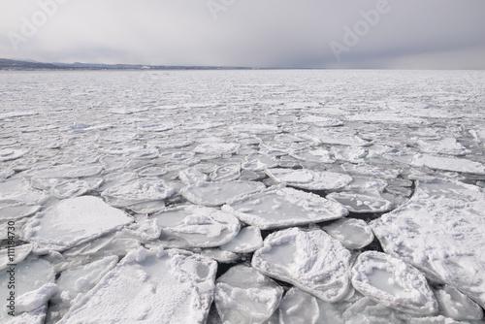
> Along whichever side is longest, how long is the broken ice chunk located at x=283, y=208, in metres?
approximately 1.800 m
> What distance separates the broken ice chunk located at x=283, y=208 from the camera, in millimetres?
approximately 4709 mm
